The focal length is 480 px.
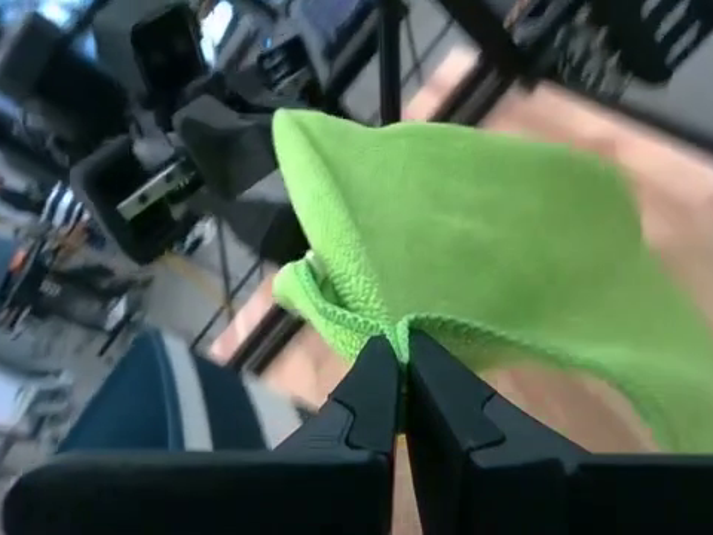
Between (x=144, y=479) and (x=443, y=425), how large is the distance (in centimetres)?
4.6

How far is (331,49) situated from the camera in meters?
0.911

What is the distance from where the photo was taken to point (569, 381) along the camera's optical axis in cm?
40.0

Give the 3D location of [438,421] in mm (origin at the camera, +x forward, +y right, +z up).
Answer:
(72, 12, -23)

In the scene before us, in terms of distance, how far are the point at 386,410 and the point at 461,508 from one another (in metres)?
0.017

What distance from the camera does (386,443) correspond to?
0.059m

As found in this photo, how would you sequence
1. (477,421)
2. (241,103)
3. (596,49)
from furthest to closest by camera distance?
(596,49)
(241,103)
(477,421)

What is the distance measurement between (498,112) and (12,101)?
51.9 centimetres

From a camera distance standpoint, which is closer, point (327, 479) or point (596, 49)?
point (327, 479)

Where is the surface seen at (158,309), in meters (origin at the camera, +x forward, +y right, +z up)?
(3.232, -1.334, -0.286)

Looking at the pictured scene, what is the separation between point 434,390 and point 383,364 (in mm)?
11

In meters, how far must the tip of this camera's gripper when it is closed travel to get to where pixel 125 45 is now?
0.260

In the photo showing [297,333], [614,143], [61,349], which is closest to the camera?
[614,143]

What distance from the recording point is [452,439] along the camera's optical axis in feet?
0.212

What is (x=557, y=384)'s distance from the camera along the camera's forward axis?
406 millimetres

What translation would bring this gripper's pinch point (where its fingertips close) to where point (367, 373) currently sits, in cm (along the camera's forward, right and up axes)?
(-2.9, -0.9, 0.3)

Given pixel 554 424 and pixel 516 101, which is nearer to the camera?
pixel 554 424

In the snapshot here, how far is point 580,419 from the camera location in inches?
14.94

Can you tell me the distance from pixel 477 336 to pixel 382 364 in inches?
2.24

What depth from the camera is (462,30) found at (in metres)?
0.569

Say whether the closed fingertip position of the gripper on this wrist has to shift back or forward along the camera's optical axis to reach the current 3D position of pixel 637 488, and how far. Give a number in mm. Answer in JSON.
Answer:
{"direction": "back", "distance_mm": 75}

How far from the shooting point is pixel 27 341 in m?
3.563

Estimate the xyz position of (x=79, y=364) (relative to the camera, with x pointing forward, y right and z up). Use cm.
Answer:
(356.7, -206.8, -72.7)

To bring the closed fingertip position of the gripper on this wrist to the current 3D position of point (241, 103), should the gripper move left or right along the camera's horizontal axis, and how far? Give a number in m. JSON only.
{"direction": "left", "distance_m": 0.079}

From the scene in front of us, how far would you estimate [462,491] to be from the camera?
0.064 m

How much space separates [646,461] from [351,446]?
3.3 centimetres

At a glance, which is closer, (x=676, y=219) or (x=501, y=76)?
(x=676, y=219)
